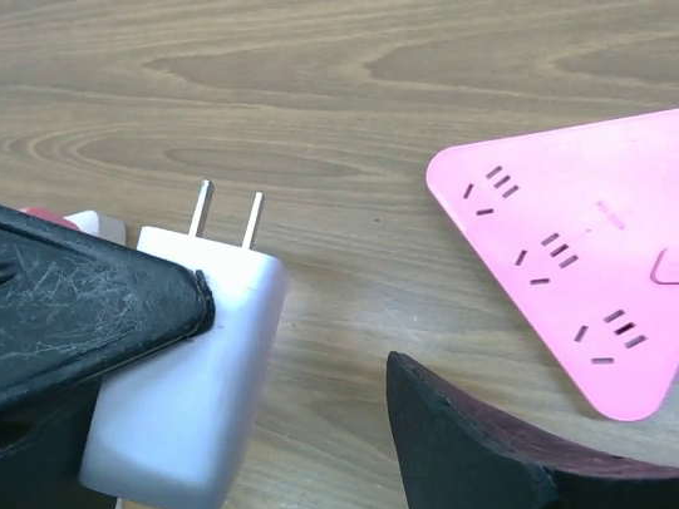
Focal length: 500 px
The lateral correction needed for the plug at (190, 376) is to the left.
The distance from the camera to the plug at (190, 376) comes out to 10 cm.
